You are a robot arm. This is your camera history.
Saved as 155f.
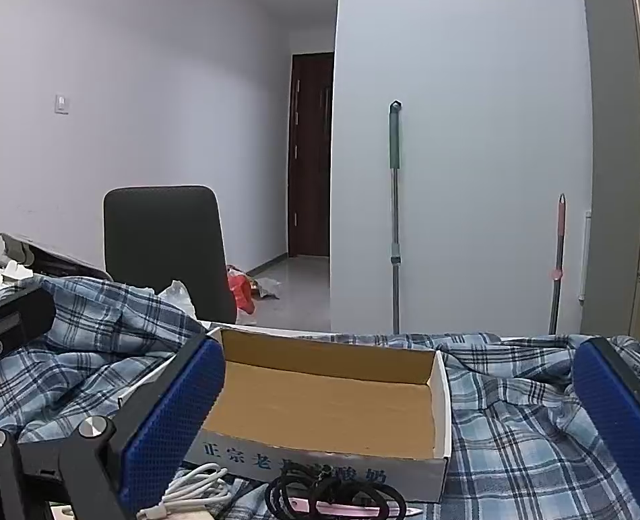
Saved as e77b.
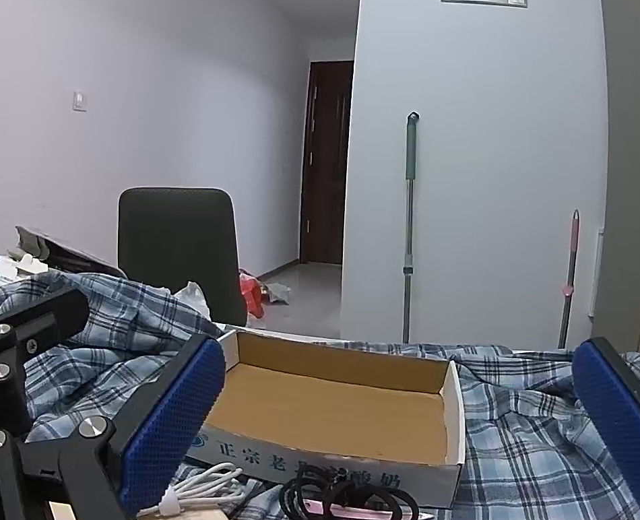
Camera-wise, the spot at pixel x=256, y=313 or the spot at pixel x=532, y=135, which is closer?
spot at pixel x=532, y=135
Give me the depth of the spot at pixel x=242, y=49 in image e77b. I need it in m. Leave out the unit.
2.88
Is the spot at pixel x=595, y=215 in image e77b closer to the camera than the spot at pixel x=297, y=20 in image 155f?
yes
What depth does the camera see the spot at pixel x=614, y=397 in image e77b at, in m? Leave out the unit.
0.08
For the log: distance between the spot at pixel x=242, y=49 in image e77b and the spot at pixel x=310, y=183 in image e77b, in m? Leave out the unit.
1.74
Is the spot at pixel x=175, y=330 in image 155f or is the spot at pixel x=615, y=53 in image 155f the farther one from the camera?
spot at pixel x=615, y=53 in image 155f
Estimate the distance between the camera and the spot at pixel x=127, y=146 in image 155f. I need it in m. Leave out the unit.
2.07
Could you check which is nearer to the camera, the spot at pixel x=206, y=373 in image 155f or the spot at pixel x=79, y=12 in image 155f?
spot at pixel x=206, y=373 in image 155f
